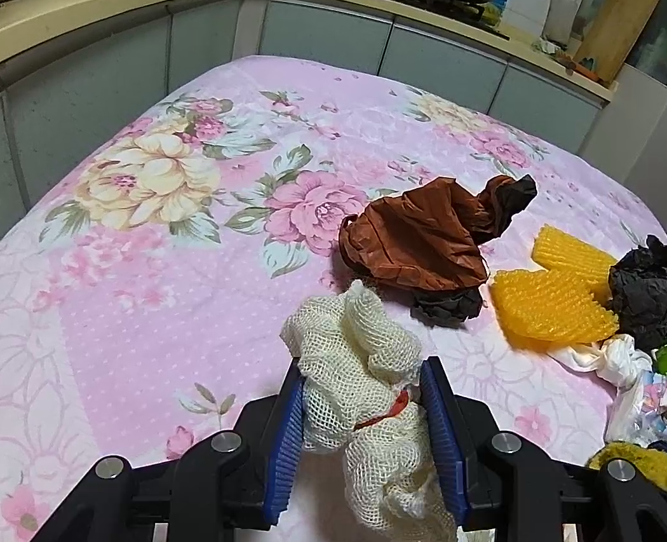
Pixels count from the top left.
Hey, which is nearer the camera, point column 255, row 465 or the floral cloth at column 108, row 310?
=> Looks like point column 255, row 465.
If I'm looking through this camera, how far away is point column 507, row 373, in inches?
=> 8 inches from the camera.
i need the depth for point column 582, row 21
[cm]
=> That's 112 centimeters.
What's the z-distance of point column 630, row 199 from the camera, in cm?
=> 46 centimeters or so.
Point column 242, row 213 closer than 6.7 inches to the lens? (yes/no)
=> no
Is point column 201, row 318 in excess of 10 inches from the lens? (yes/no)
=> no
